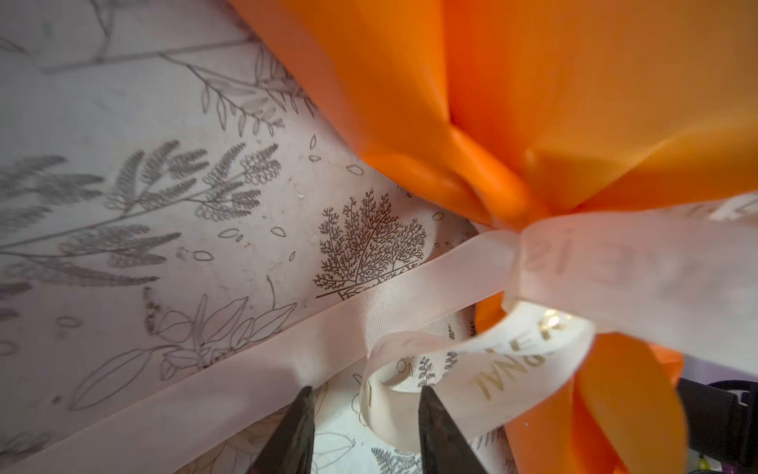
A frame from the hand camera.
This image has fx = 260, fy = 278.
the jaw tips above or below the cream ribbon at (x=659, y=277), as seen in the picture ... Below
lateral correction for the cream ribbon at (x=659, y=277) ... Right
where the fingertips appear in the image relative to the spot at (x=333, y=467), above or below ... Above
